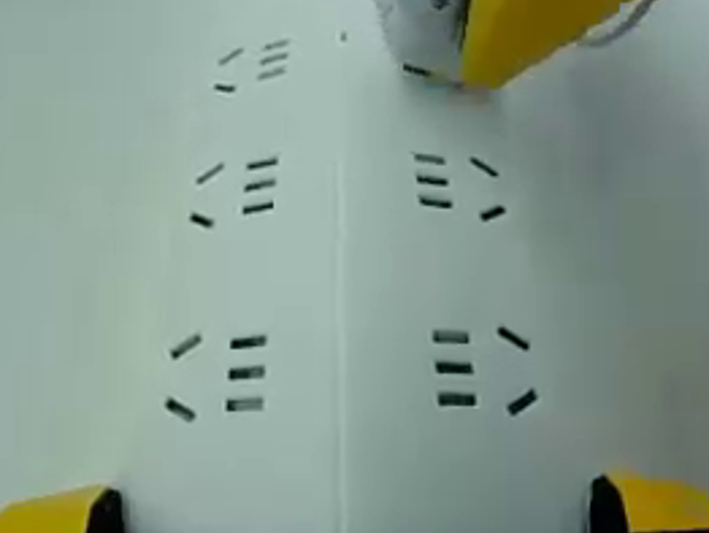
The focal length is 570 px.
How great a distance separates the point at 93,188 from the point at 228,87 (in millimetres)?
58

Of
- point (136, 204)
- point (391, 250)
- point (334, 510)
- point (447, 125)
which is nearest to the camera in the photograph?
point (334, 510)

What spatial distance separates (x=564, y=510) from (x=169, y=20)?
222mm

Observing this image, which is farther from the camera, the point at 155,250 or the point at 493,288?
the point at 155,250

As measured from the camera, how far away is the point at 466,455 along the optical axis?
3.87 inches

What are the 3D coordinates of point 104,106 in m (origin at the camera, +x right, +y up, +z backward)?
(-0.091, 0.057, -0.188)

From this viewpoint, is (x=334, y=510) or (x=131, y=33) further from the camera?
(x=131, y=33)

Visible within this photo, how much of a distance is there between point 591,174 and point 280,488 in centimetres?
13.5

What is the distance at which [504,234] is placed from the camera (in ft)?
0.418

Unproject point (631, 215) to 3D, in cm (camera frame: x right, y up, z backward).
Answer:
(8.6, 1.5, -16.3)

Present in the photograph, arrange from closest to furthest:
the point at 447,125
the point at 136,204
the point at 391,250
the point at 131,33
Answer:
the point at 391,250, the point at 447,125, the point at 136,204, the point at 131,33

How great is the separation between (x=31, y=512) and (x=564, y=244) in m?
0.148

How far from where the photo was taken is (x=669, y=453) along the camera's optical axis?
0.126 metres

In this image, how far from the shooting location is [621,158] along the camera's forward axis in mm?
174

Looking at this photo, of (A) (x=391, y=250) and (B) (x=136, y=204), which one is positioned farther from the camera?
(B) (x=136, y=204)

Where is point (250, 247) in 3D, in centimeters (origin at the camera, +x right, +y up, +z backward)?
(-2.2, 0.4, -12.0)

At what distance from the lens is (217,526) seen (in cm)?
9.1

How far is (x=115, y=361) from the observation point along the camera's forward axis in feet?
0.462

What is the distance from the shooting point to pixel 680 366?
0.451 ft

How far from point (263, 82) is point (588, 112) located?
113mm

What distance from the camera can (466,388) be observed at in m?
0.106

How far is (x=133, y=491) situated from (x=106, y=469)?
0.036 m

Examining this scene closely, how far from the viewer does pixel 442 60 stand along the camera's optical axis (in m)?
0.132
